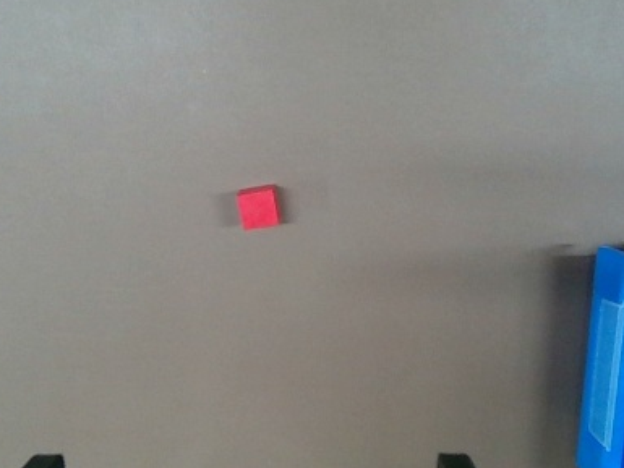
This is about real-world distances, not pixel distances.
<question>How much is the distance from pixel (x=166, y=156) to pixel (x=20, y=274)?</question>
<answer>~20 cm</answer>
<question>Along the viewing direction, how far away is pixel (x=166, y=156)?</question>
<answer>~61 cm</answer>
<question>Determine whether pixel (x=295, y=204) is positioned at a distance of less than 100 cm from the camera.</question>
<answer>yes</answer>
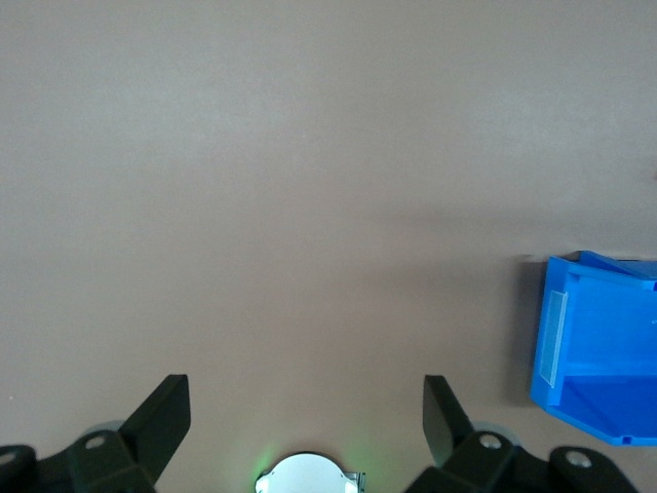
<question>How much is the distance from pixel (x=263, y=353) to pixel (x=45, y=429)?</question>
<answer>~42 cm</answer>
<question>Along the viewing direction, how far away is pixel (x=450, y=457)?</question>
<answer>~11 cm</answer>
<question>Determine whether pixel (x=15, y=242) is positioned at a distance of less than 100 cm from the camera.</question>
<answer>yes</answer>
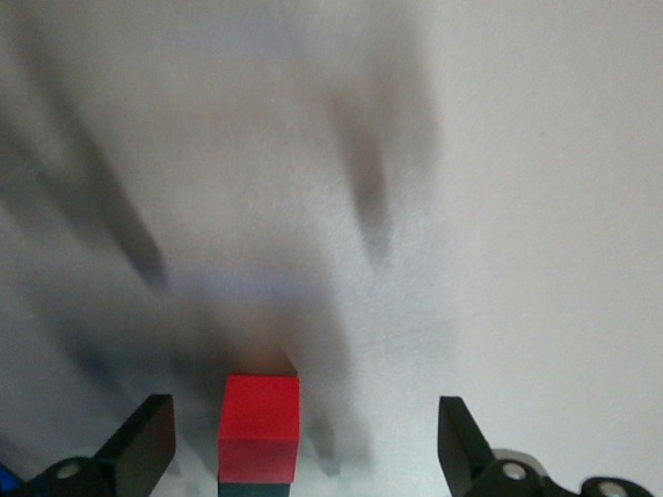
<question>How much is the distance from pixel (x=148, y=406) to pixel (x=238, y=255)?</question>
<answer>~6 cm</answer>
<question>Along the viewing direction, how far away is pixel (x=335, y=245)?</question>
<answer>~18 cm</answer>
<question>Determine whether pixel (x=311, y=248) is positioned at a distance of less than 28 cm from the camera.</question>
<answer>yes</answer>
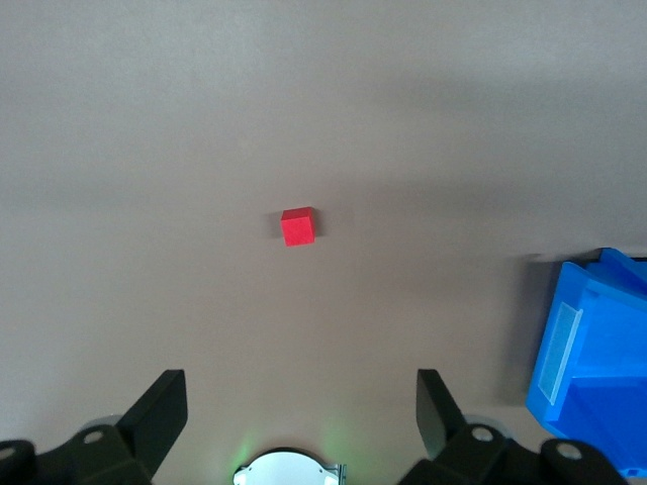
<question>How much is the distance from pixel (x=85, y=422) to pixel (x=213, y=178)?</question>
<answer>~50 cm</answer>
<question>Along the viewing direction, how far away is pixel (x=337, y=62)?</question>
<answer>~41 cm</answer>
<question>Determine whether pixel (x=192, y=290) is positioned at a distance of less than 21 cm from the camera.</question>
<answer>no</answer>
